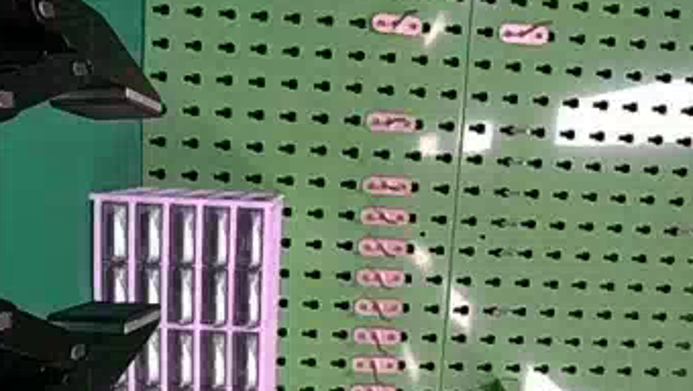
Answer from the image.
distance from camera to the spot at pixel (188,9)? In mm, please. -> The camera is 670 millimeters from the spot at pixel (188,9).
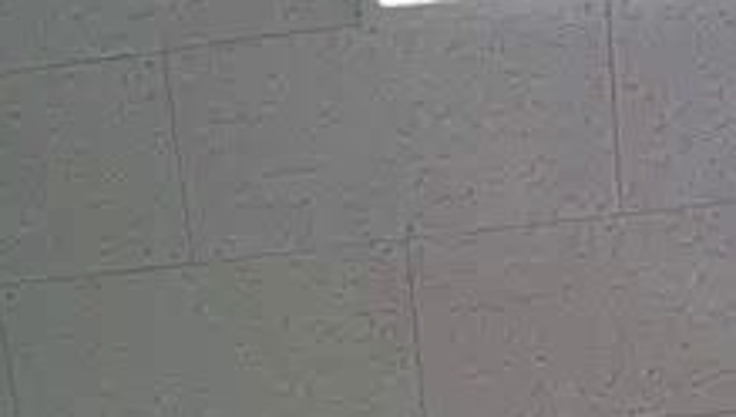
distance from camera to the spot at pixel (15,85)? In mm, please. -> The camera is 959 millimeters from the spot at pixel (15,85).
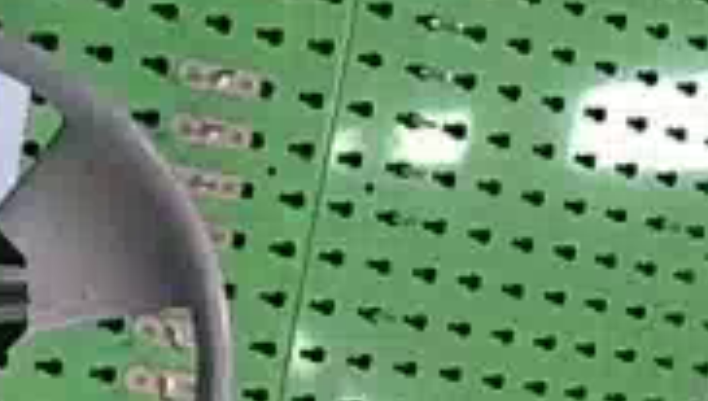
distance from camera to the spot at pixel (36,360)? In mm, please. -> The camera is 787 millimeters from the spot at pixel (36,360).
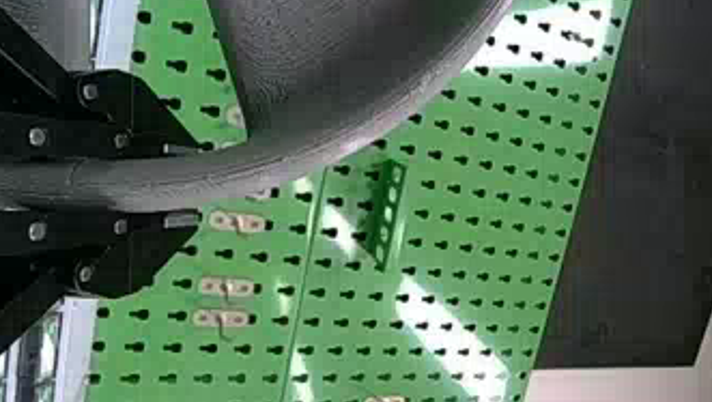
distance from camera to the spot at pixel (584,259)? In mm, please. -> The camera is 997 millimeters from the spot at pixel (584,259).
